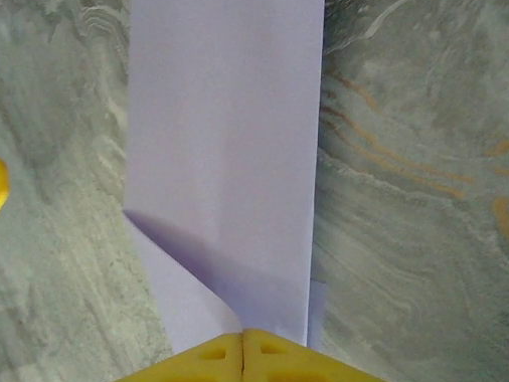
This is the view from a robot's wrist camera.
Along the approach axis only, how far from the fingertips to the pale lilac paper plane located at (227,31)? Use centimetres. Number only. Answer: 6.9
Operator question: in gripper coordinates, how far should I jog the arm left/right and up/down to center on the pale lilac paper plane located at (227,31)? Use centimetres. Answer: left 0.4, up 6.8
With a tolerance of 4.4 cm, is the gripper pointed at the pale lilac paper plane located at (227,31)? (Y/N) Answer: N
